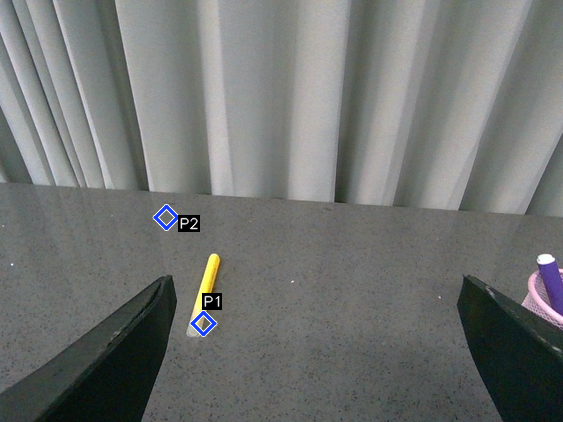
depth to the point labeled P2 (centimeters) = 60.5
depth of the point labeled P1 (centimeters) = 40.6
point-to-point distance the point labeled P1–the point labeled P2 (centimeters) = 25.7
